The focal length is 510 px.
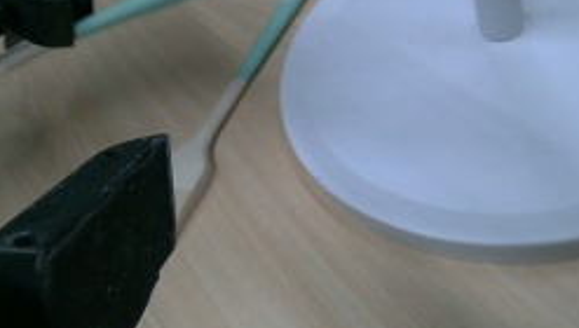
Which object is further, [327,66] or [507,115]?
[327,66]

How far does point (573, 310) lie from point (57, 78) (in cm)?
33.4

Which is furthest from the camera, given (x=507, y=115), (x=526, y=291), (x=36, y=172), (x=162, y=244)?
(x=36, y=172)

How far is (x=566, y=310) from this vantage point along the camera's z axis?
0.149 metres

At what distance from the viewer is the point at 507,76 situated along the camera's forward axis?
19.4cm

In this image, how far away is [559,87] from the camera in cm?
18.1

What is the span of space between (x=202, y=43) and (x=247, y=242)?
150 mm

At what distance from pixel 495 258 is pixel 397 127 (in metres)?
0.064

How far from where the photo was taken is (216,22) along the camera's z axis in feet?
1.053

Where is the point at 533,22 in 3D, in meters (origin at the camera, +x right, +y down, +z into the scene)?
(0.105, -0.061, 0.205)

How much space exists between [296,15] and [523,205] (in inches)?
7.11

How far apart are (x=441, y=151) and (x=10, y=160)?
10.06 inches

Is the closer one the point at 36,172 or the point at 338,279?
the point at 338,279

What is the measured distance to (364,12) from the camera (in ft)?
0.831

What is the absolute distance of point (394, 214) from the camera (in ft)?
0.586

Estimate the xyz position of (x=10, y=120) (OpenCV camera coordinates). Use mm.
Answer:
(-179, -29, 347)

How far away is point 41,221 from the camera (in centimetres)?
6.6

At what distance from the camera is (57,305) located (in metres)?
0.063

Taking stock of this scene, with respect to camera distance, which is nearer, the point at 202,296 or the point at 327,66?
the point at 202,296

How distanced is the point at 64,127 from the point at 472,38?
9.41 inches

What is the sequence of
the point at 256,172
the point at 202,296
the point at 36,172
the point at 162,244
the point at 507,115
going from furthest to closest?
the point at 36,172
the point at 256,172
the point at 202,296
the point at 507,115
the point at 162,244

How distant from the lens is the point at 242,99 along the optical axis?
266 mm

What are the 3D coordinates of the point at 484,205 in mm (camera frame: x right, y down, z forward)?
(66, 14, 168)
